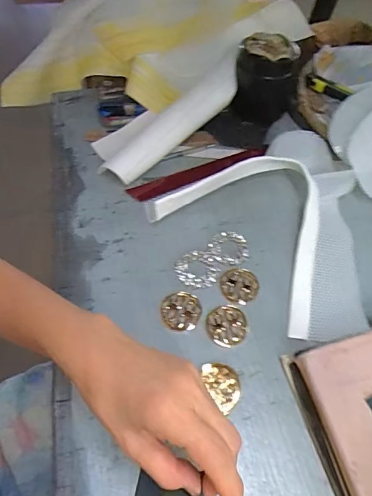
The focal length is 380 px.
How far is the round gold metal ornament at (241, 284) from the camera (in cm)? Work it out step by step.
Endpoints: (219, 285), (259, 285)
Physical span: about 4.8 cm
Apparent span = 259 - 219 = 40 px
Distance from the camera = focal length * physical span / apparent span = 380 * 4.8 / 40 = 45.6 cm
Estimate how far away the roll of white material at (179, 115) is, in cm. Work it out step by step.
Endpoints: (101, 170), (236, 79)
Physical span: about 25.0 cm
Apparent span = sqrt((236 - 101)^2 + (170 - 79)^2) = 163 px
Distance from the camera = focal length * physical span / apparent span = 380 * 25.0 / 163 = 58.3 cm
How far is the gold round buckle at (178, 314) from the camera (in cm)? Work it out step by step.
Endpoints: (159, 311), (202, 311)
Physical span: about 4.7 cm
Apparent span = 202 - 159 = 43 px
Distance from the camera = focal length * physical span / apparent span = 380 * 4.7 / 43 = 41.5 cm
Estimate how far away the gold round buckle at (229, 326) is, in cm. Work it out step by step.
Endpoints: (226, 305), (226, 348)
Physical span: about 4.7 cm
Apparent span = 348 - 305 = 43 px
Distance from the camera = focal length * physical span / apparent span = 380 * 4.7 / 43 = 41.5 cm
